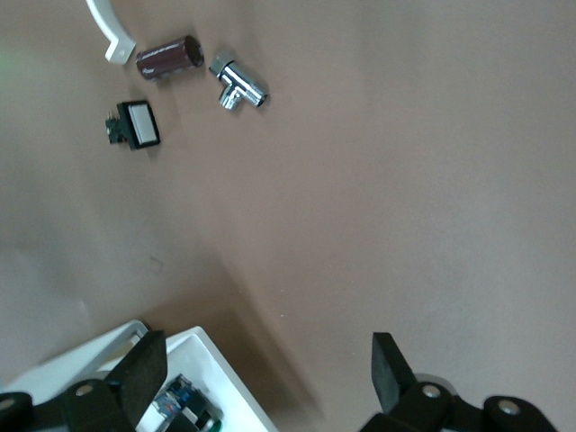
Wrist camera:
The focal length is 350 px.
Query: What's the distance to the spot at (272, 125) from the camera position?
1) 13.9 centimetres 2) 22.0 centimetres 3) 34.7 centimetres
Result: 3) 34.7 centimetres
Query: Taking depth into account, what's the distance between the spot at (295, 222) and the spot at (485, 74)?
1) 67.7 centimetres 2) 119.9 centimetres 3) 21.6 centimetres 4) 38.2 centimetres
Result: 3) 21.6 centimetres
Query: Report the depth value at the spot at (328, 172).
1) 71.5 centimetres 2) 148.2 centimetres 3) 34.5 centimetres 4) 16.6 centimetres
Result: 3) 34.5 centimetres
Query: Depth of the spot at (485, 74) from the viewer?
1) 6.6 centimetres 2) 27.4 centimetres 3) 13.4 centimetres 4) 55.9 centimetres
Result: 2) 27.4 centimetres
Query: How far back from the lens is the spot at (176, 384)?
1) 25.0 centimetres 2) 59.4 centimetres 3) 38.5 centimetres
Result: 3) 38.5 centimetres
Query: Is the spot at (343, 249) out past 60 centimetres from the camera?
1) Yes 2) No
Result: 2) No
